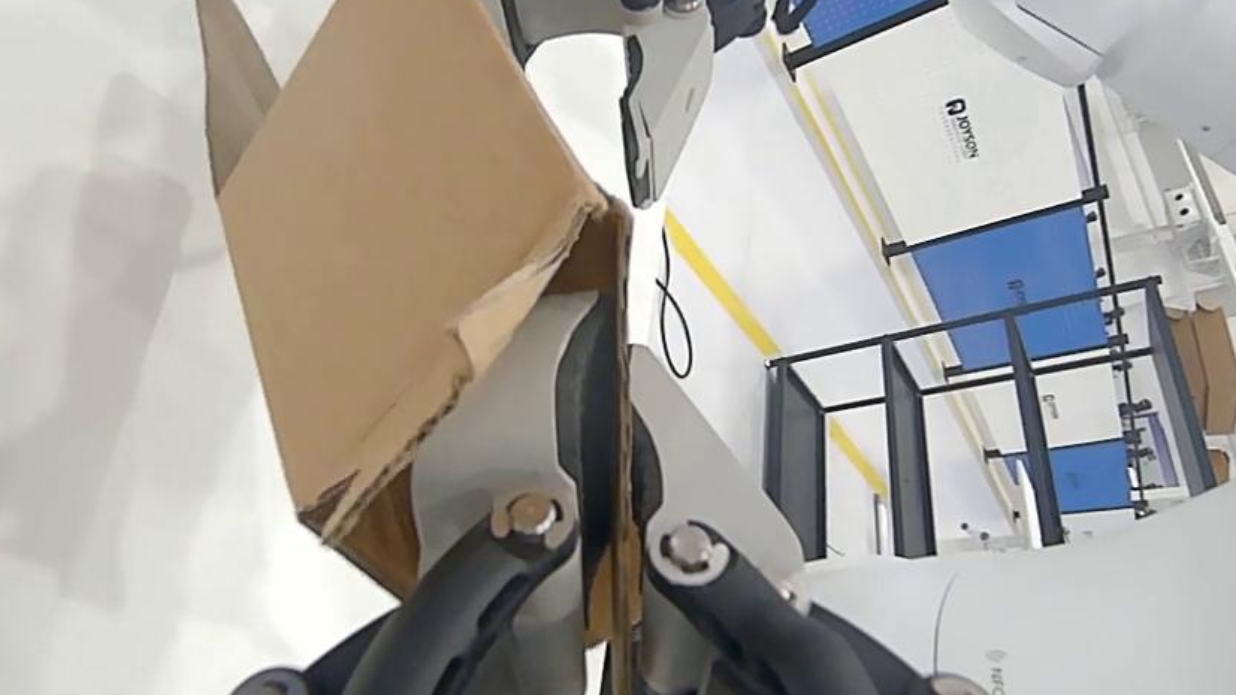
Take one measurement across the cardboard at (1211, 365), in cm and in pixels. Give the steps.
Physical size ≈ 29.0 cm
Edges: (1194, 310), (1233, 432)
Apparent size = sqrt((1233 - 1194)^2 + (432 - 310)^2) = 128 px
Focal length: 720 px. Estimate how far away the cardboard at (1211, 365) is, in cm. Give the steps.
Depth = focal length * physical size / apparent size = 720 * 29.0 / 128 = 163.1 cm
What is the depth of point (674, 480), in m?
0.10
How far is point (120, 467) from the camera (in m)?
0.23
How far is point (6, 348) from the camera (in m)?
0.21
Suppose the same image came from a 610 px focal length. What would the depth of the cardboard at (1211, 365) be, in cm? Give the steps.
Depth = focal length * physical size / apparent size = 610 * 29.0 / 128 = 138.2 cm
